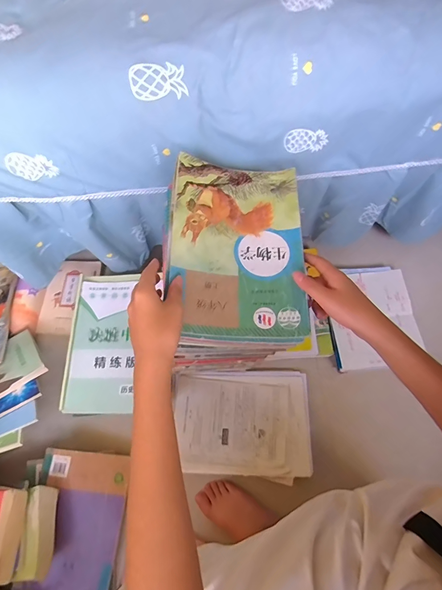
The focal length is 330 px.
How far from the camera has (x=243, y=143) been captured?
1.706 ft

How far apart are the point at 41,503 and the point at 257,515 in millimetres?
429

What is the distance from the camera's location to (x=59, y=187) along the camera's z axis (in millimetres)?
549

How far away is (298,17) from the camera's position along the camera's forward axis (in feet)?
1.50

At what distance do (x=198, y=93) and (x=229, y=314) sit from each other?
0.32m

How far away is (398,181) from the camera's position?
0.64 m

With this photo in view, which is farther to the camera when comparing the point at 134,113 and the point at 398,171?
the point at 398,171

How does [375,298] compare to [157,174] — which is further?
[375,298]

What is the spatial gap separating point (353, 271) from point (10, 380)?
855mm

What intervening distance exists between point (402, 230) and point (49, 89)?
0.80m

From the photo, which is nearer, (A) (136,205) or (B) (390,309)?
(A) (136,205)

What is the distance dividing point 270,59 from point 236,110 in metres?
0.07

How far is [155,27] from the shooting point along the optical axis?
465 millimetres

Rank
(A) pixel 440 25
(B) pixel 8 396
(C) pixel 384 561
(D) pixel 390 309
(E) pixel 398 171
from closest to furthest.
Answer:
1. (C) pixel 384 561
2. (A) pixel 440 25
3. (E) pixel 398 171
4. (B) pixel 8 396
5. (D) pixel 390 309

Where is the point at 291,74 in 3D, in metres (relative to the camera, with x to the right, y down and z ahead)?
(0.098, -0.308, 0.461)

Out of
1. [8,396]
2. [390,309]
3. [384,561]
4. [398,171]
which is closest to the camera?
[384,561]

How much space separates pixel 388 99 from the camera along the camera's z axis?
473 mm

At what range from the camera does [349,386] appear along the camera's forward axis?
2.557 ft

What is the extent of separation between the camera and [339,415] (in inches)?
30.11

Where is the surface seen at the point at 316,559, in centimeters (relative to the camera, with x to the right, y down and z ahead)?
(11.0, 30.5, 37.9)

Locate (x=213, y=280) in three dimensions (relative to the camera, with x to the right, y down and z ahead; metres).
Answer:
(-0.010, -0.019, 0.438)

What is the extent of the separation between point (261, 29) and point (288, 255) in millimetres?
312

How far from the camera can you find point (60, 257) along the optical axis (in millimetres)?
795
